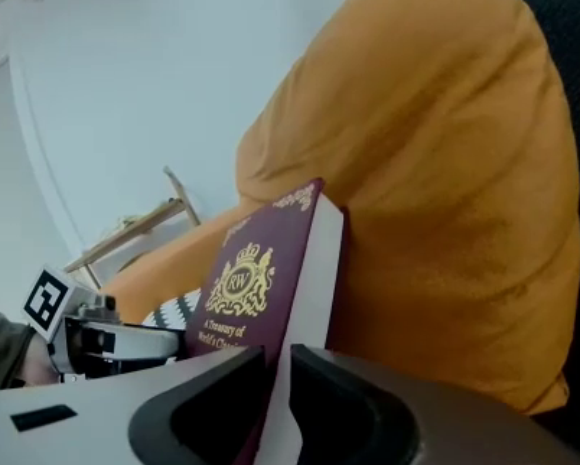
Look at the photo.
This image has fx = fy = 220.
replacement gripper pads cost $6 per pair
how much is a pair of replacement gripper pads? $6 per pair
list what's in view A dark red book, an orange cushion, a black-and-white patterned fabric, a wooden frame-like item, a gripper with a square marker, and part of a hand.
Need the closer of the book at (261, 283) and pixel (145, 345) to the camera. the book at (261, 283)
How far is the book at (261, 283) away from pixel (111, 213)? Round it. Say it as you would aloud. one hundred twenty-four centimetres
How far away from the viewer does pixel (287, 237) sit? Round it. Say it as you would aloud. fifteen centimetres
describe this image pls A close-up from a gripper camera shows a dark red hardback with gold lettering standing in front of a big orange cushion, with another gripper device at the left.
